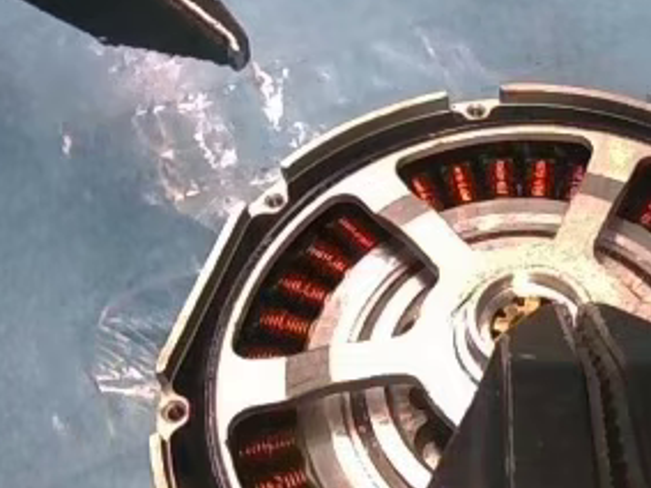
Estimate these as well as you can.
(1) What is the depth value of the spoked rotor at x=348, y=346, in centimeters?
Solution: 12.3
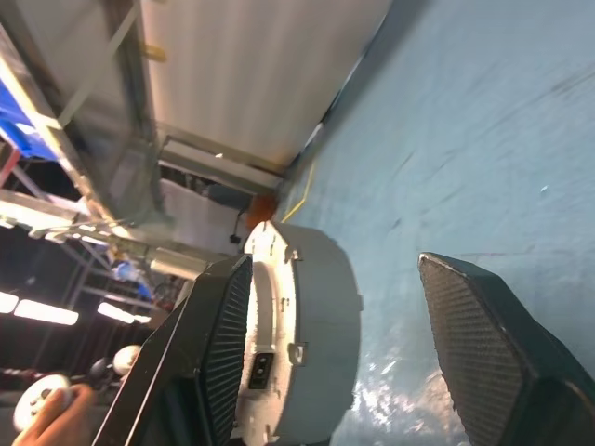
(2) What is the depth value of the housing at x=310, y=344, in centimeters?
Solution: 9.4
